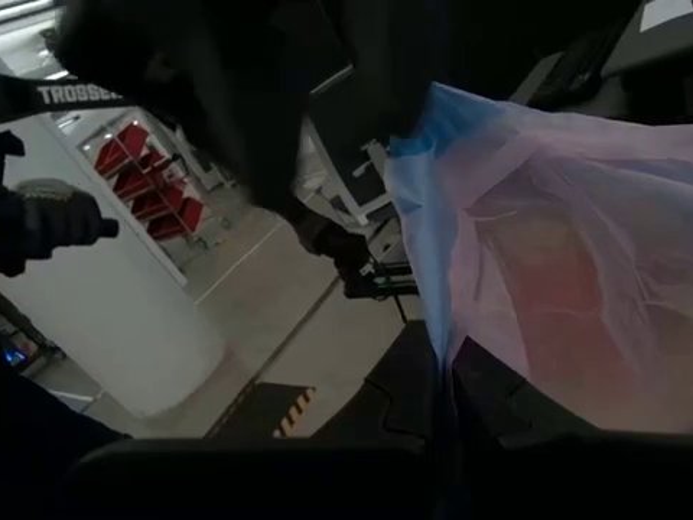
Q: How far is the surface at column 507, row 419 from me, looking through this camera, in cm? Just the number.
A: 6.0
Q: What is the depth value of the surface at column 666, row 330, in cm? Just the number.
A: 12.7
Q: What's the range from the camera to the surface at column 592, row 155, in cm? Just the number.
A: 13.0
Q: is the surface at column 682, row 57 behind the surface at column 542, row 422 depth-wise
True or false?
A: true
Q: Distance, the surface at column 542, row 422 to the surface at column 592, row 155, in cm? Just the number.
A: 9.9
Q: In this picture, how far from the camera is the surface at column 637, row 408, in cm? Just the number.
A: 12.4
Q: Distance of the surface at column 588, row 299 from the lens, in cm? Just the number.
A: 13.1
